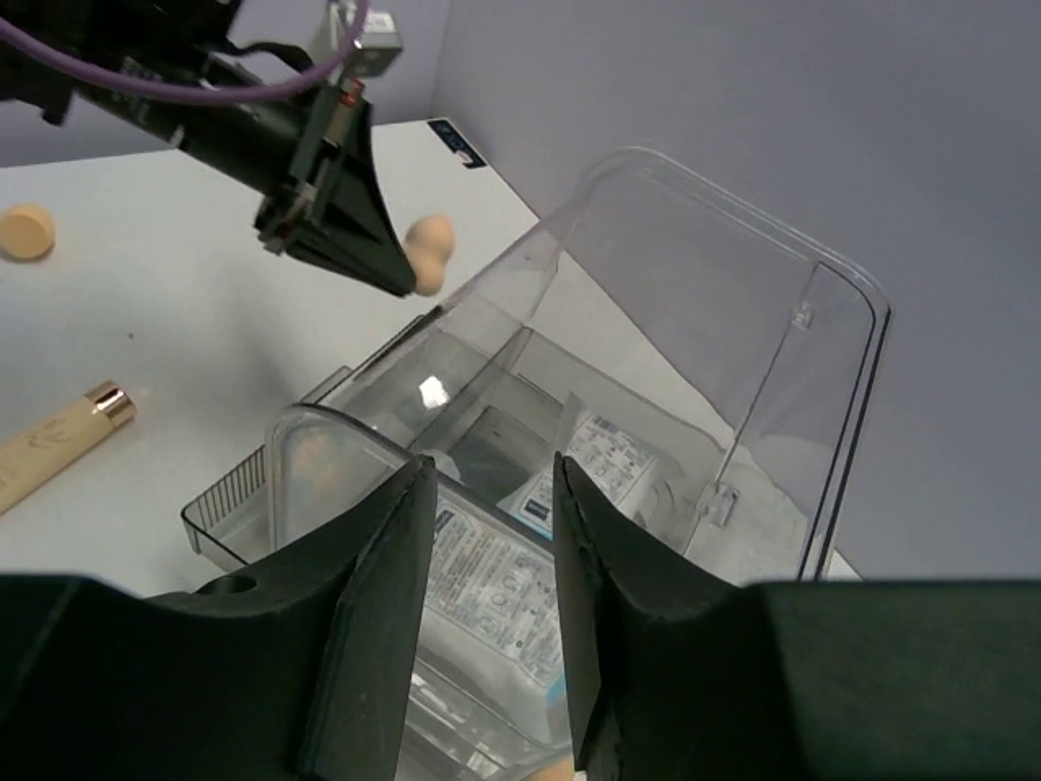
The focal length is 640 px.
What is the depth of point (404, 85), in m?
0.884
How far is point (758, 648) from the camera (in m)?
0.034
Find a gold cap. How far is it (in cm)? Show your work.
Position in the image: (109, 399)
Edge pixels: (98, 385), (127, 420)
Apparent size = √((127 - 98)² + (420 - 385)²) = 45 px
True size ≈ 3.4 cm
Distance from the camera = focal length · true size / apparent size = 640 · 3.4 / 45 = 48.4 cm
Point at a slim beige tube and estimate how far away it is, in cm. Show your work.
Position in the image: (44, 448)
Edge pixels: (40, 422), (70, 463)
Apparent size = √((70 - 40)² + (463 - 422)²) = 51 px
True size ≈ 3.6 cm
Distance from the camera = focal length · true size / apparent size = 640 · 3.6 / 51 = 45.2 cm
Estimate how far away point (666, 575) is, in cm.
8.0
